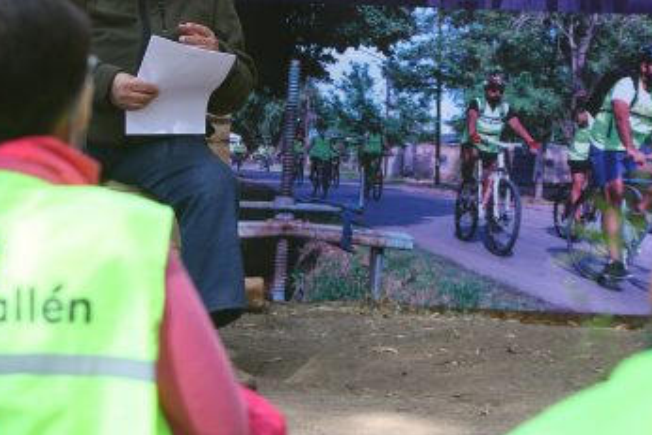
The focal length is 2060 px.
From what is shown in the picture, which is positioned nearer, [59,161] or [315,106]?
[59,161]

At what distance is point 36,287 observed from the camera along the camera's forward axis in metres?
2.42

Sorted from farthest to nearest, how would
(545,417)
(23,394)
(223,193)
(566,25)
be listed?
(566,25) → (223,193) → (23,394) → (545,417)

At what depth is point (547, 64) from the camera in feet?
26.9

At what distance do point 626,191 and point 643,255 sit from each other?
0.90 ft

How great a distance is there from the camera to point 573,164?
8.21 metres

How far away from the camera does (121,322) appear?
2400mm

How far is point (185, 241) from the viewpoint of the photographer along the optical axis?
6.45m

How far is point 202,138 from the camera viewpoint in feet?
21.4

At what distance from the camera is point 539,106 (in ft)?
27.0

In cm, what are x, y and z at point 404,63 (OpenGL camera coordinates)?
(31, 62, -828)

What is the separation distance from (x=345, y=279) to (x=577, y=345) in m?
1.03

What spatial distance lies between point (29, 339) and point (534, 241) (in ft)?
19.4

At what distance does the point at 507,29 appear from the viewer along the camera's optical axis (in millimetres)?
8203

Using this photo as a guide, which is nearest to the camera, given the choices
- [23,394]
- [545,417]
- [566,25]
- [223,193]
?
[545,417]

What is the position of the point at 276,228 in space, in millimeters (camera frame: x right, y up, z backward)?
(-204, -46, -8424)

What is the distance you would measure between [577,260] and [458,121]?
0.74 meters

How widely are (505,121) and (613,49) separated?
52 centimetres

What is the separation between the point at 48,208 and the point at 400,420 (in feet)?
14.7

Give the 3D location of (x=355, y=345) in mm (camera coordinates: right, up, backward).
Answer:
(112, -492, -7930)

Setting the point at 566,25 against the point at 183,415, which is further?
the point at 566,25

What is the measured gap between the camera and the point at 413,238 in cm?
834
